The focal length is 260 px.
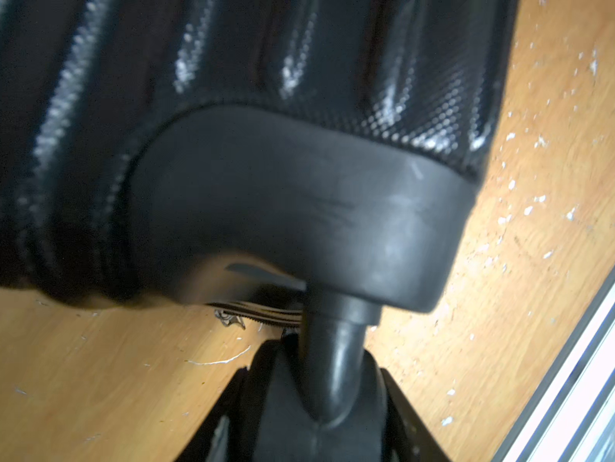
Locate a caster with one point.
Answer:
(327, 359)

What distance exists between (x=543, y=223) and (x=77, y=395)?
0.505 m

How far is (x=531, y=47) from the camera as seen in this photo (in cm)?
29.5

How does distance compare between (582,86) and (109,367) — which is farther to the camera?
(582,86)

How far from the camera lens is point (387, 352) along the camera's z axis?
0.854 feet

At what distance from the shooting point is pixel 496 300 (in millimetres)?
266

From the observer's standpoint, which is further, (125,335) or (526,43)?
(526,43)

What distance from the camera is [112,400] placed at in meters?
0.252

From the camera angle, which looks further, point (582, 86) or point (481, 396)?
point (582, 86)

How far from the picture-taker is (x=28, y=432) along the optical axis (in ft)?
0.816

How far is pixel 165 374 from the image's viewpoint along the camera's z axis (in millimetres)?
255

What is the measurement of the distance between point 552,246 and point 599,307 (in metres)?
0.069

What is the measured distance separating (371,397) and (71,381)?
13.18 inches

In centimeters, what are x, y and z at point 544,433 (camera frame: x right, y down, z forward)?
(22.7, 18.1, 25.4)

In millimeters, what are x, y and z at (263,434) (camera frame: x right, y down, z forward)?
(-10, 42, 57)

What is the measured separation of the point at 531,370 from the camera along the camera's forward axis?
26.0 centimetres

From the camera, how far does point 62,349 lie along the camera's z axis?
0.257 metres

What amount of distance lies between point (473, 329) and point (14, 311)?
47.6 cm
